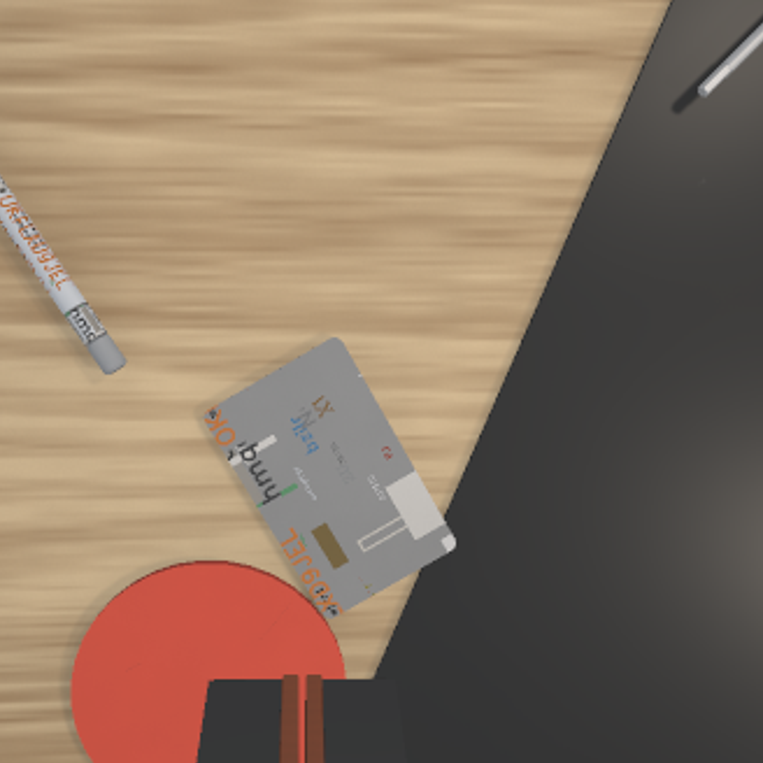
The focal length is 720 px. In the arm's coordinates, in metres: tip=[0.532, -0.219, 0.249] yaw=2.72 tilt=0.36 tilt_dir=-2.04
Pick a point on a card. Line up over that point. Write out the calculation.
Card: at (331, 478)
Spot straight below the gripper: (295, 482)
Gap right in the picture ≈ 0.012 m
Gap up in the picture ≈ 0.002 m
Picture right, in the arm's axes = (cos(yaw), sin(yaw)) = (cos(2.72), sin(2.72)) = (-0.912, 0.409)
Picture up, in the arm's axes = (-sin(yaw), cos(yaw)) = (-0.409, -0.912)
Move = gap right × picture right + gap up × picture up = 0.012 × (-0.912, 0.409) + 0.002 × (-0.409, -0.912) = (-0.012, 0.003) m
New position = tip + move = (0.532, -0.219) + (-0.012, 0.003) = (0.520, -0.216) m
Distance to move = √((-0.012)² + 0.003²) = 0.012 m
Lined up before the move (within 0.02 m)? 0.012 < 0.02, so yes
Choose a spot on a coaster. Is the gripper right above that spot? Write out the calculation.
Coaster: at (173, 661)
Spot straight below the gripper: (295, 482)
Gap right in the picture ≈ -0.043 m
Gap up in the picture ≈ -0.064 m
Picture right, in the arm's axes = (cos(yaw), sin(yaw)) = (cos(2.72), sin(2.72)) = (-0.912, 0.409)
Picture up, in the arm's axes = (-sin(yaw), cos(yaw)) = (-0.409, -0.912)
Move = gap right × picture right + gap up × picture up = -0.043 × (-0.912, 0.409) + (-0.064) × (-0.409, -0.912) = (0.065, 0.041) m
New position = tip + move = (0.532, -0.219) + (0.065, 0.041) = (0.597, -0.178) m
Distance to move = √(0.065² + 0.041²) = 0.077 m
Lined up (within 0.02 m)? 0.077 ≥ 0.02, so no
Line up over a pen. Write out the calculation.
Pen: at (5, 208)
Spot straight below the gripper: (295, 482)
Gap right in the picture ≈ -0.092 m
Gap up in the picture ≈ 0.089 m
Picture right, in the arm's axes = (cos(yaw), sin(yaw)) = (cos(2.72), sin(2.72)) = (-0.912, 0.409)
Picture up, in the arm's axes = (-sin(yaw), cos(yaw)) = (-0.409, -0.912)
Move = gap right × picture right + gap up × picture up = -0.092 × (-0.912, 0.409) + 0.089 × (-0.409, -0.912) = (0.048, -0.119) m
New position = tip + move = (0.532, -0.219) + (0.048, -0.119) = (0.580, -0.338) m
Distance to move = √(0.048² + (-0.119)²) = 0.128 m
Lined up before the move (within 0.02 m)? 0.128 ≥ 0.02, so no
